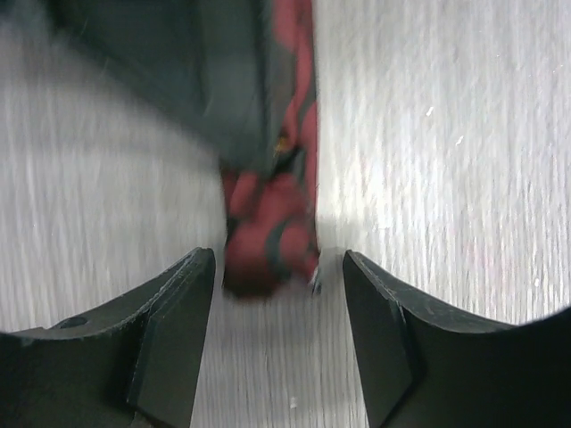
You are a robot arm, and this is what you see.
How far into the scene is the surface at column 453, row 124, counting from the camera?
15.5 cm
Depth-wise, the surface at column 344, row 134 or the surface at column 456, row 322: which comes first?
the surface at column 456, row 322
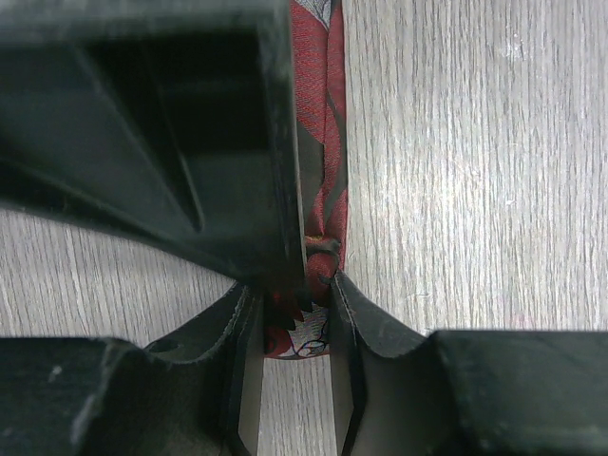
How far into the scene is the surface at column 194, row 303, counting from the camera?
16.3 cm
Depth-wise, the surface at column 294, row 264 or the surface at column 2, row 250: which comes first?
the surface at column 294, row 264
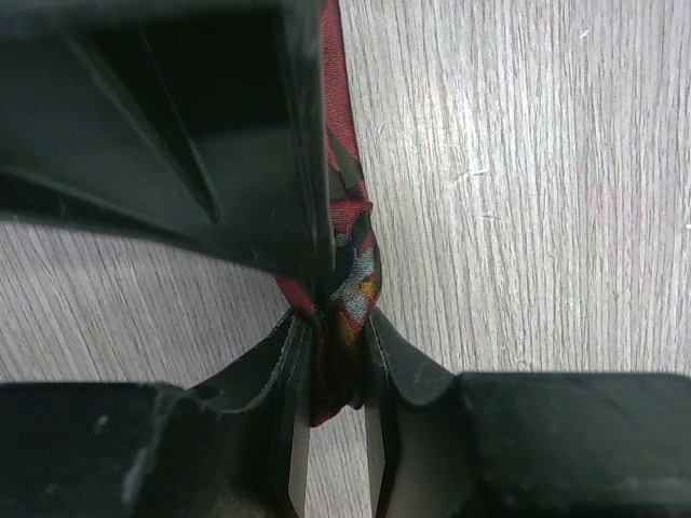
How far into the scene is the surface at column 414, row 464, counting from the camera?
5.6 cm
Depth-wise, the surface at column 403, row 78 or the surface at column 245, row 337: which comes first?
the surface at column 403, row 78
